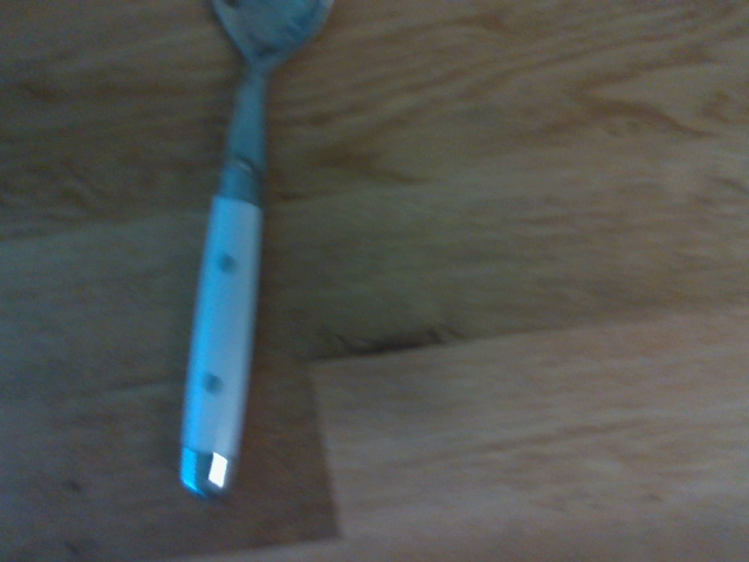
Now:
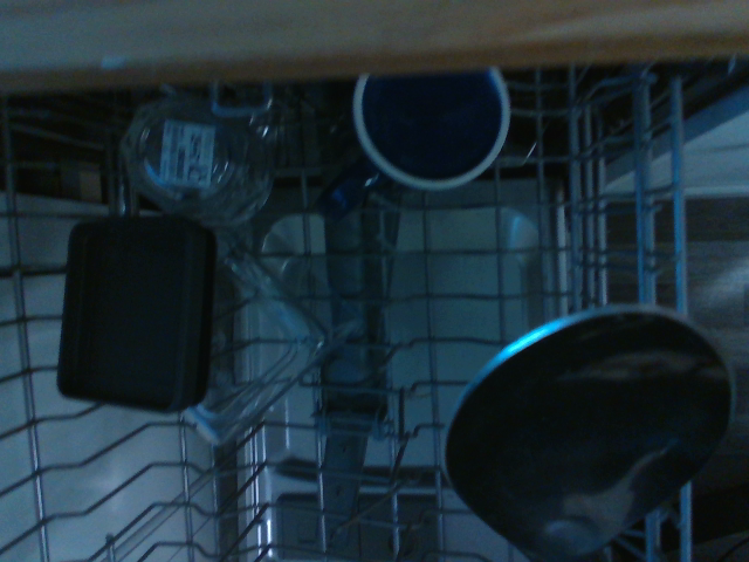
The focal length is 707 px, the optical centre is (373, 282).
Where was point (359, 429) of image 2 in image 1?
out of view
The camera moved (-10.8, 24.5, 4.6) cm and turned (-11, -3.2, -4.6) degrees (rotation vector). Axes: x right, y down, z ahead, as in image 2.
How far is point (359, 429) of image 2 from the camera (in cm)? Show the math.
Same point in image 1: out of view, so can't triangulate
Depth by eye ≈ 49.9 cm
